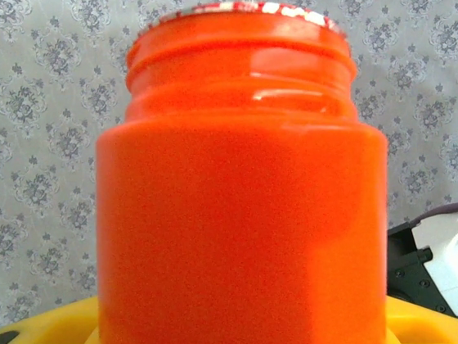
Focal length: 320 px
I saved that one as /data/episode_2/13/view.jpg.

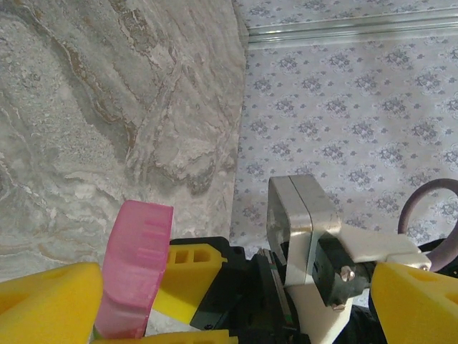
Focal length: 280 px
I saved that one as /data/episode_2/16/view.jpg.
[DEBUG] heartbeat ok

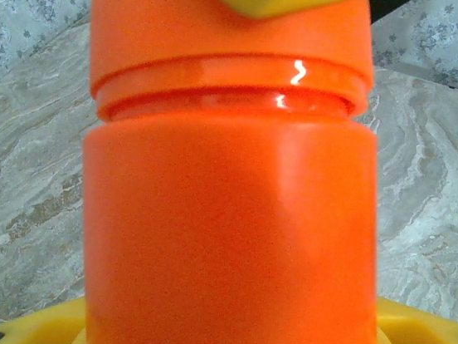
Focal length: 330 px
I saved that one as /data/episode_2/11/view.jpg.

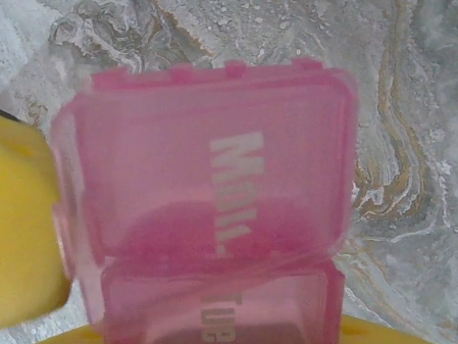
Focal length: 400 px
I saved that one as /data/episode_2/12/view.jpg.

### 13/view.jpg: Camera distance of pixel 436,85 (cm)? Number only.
54.5

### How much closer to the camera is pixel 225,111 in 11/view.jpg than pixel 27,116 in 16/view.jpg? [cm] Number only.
16.9

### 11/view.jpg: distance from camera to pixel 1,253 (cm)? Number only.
32.5

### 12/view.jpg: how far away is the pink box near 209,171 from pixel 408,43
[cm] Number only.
17.1

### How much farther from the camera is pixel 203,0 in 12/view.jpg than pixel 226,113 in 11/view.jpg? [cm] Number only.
19.7

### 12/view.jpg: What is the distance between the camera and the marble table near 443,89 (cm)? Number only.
18.4

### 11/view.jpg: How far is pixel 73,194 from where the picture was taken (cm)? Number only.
37.0

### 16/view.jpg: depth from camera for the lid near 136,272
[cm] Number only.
10.0

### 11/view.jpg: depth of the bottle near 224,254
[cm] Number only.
4.6

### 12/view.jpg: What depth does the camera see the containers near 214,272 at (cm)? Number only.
6.3

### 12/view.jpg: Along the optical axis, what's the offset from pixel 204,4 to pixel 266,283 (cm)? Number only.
-17.9

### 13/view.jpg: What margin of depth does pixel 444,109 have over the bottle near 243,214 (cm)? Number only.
50.5

